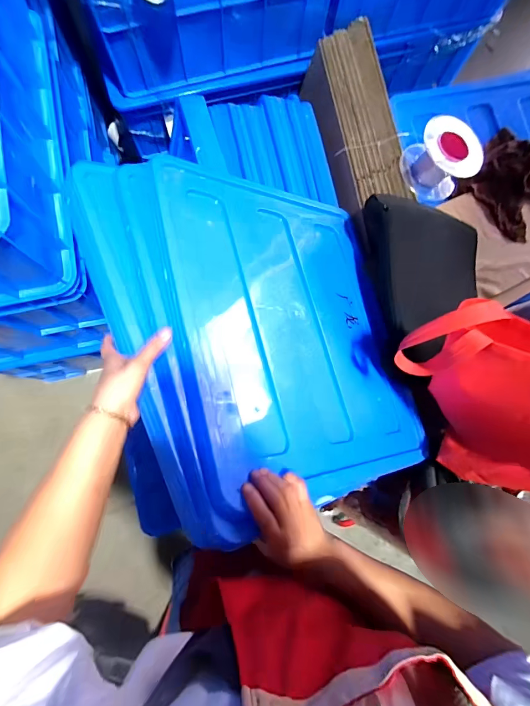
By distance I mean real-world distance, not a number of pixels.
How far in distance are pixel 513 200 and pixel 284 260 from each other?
23.92 inches

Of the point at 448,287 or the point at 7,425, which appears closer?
the point at 448,287

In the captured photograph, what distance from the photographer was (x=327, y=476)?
0.513 m

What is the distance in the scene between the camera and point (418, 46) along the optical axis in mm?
1078

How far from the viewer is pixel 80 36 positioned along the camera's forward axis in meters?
1.065

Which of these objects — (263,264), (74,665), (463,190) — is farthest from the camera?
(463,190)

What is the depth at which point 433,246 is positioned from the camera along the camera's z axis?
0.778 metres

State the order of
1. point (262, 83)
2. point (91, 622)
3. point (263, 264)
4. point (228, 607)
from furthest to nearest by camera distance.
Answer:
point (91, 622) > point (262, 83) > point (263, 264) > point (228, 607)

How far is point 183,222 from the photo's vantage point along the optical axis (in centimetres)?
57.9

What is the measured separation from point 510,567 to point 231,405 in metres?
0.621

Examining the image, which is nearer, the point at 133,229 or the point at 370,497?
the point at 133,229

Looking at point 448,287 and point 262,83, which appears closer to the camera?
point 448,287

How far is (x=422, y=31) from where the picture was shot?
103.5 cm

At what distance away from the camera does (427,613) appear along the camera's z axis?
0.376m

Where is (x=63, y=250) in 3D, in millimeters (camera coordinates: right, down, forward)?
(-344, -175, 594)

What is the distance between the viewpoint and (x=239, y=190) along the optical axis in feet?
2.299

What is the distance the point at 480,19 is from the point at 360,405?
4.077 feet

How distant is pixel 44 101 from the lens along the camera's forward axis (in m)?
0.632

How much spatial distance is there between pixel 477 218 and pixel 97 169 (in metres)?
0.830

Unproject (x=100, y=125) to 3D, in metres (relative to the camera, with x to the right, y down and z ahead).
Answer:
(-0.583, -0.804, 1.238)

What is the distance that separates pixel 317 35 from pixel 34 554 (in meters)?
1.245

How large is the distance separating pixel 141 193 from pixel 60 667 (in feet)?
1.871

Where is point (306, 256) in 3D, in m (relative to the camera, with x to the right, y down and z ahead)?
(0.085, -0.198, 0.725)
